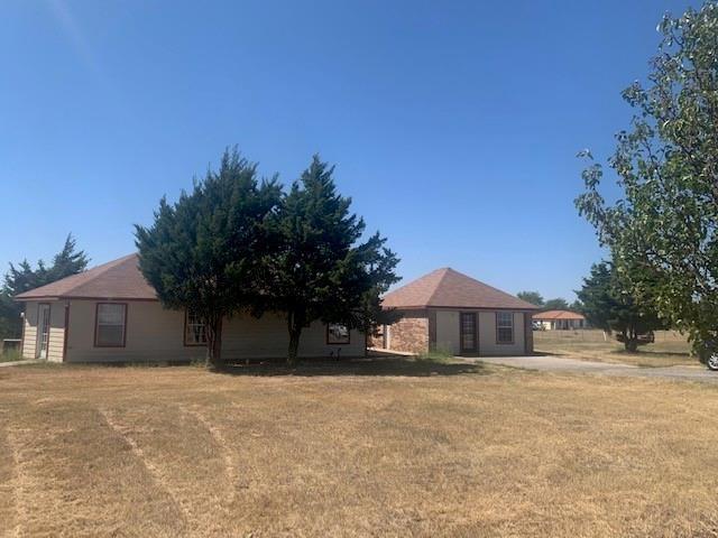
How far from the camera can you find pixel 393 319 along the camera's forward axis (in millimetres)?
22188

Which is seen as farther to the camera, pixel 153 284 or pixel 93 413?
pixel 153 284

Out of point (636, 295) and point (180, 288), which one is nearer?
point (636, 295)

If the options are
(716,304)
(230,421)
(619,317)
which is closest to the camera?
(716,304)

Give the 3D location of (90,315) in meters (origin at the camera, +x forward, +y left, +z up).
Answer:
(20.58, 9.34, -1.62)

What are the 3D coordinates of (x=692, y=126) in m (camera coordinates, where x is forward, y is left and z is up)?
(5.00, -2.82, 1.21)

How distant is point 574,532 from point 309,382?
11.4 m

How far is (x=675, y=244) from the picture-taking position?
5164mm

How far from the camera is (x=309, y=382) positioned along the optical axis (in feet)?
52.6

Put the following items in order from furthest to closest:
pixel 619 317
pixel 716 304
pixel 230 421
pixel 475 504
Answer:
1. pixel 619 317
2. pixel 230 421
3. pixel 475 504
4. pixel 716 304

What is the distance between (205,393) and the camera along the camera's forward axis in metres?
13.3

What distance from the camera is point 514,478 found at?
686 cm

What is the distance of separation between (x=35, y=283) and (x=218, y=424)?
1444 inches

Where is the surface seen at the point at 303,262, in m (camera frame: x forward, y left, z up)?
(19.11, 1.79, 0.20)

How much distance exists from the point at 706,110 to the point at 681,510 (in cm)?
382

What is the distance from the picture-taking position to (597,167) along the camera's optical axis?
5871mm

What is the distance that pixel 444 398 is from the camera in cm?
1314

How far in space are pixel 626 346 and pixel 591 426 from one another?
27.8 meters

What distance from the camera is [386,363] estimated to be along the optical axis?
22.4 metres

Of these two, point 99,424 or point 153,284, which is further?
point 153,284

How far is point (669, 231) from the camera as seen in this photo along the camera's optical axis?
5152 millimetres

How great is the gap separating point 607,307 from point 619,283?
101 feet

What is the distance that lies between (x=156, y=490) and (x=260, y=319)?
57.3 feet
